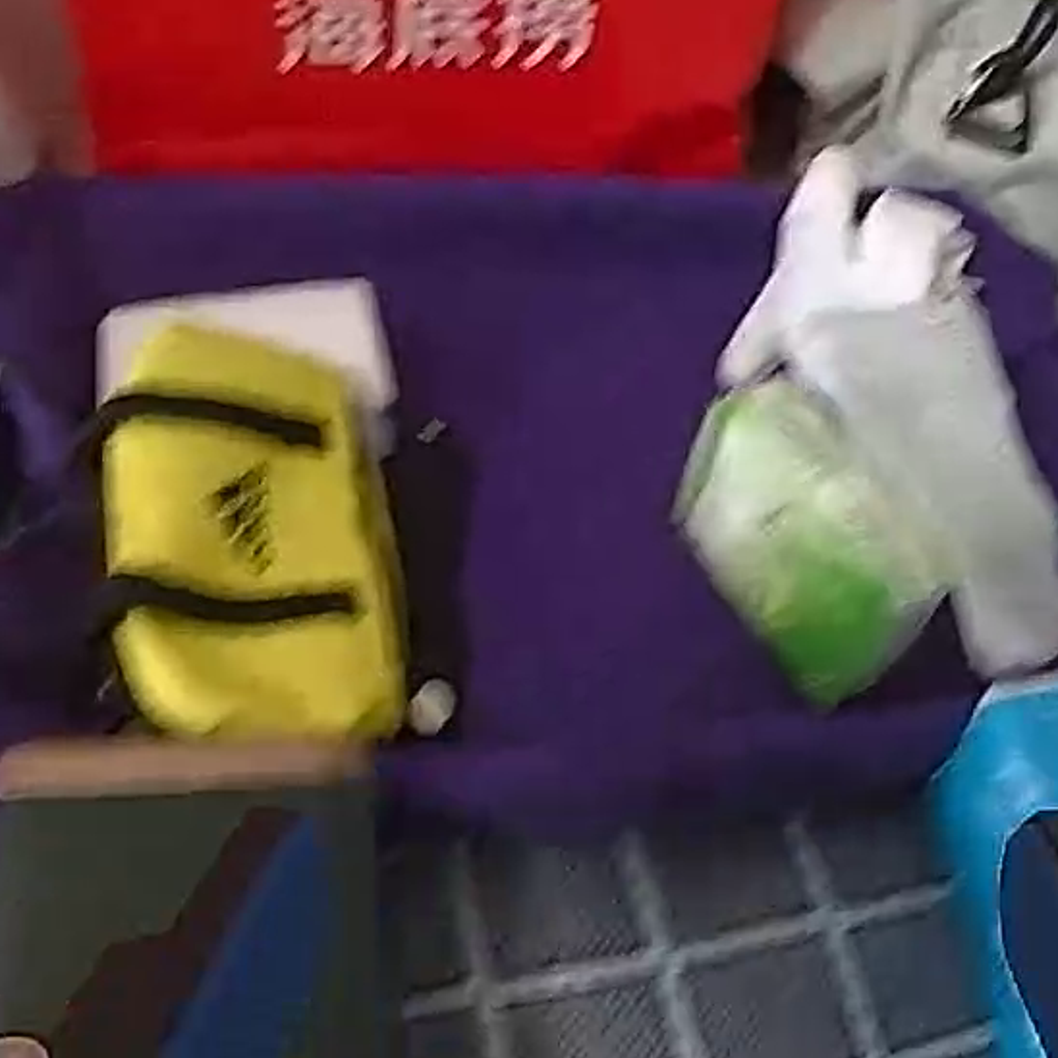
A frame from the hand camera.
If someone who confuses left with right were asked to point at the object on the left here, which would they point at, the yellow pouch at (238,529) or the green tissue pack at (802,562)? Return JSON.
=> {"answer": "the green tissue pack"}
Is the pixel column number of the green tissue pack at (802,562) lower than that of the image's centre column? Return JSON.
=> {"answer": "no"}
